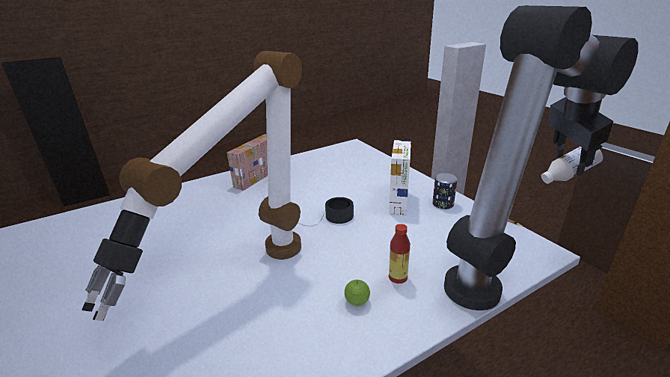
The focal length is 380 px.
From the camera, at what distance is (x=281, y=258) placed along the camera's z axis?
1.094m

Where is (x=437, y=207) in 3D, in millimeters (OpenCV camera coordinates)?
(359, 67, 1320)

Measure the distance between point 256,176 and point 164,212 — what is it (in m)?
0.371

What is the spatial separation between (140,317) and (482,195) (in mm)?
861

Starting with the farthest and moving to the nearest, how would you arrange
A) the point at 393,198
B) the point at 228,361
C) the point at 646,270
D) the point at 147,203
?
the point at 646,270
the point at 393,198
the point at 228,361
the point at 147,203

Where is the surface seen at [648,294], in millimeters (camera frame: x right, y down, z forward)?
(1495, 504, 1790)

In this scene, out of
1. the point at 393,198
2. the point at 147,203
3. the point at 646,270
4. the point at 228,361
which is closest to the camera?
the point at 147,203

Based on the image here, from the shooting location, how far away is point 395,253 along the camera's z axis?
3.133 feet

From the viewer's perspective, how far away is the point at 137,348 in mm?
841

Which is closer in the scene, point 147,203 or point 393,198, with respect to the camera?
point 147,203

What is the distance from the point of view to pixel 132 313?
0.933 meters

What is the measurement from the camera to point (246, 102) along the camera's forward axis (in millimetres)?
853

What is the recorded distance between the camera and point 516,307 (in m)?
2.074

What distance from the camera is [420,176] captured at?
1.541 metres

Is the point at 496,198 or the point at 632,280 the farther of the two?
the point at 632,280

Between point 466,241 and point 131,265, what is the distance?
708mm

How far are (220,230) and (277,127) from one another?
470 millimetres

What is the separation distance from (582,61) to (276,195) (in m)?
0.751

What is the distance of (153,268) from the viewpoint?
1082mm

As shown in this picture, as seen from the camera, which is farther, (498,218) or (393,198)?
(393,198)

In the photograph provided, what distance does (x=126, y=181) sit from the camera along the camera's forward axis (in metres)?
0.740

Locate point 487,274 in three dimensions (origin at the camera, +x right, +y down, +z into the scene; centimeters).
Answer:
(34.6, 19.3, 84.9)

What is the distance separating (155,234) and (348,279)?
66.8 cm
